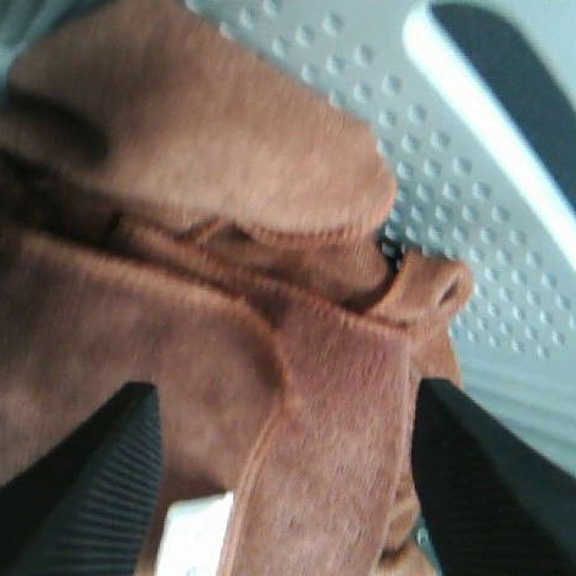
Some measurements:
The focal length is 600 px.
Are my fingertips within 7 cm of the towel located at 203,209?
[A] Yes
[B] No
[A]
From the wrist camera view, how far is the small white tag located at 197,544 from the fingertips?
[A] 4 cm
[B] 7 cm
[A]
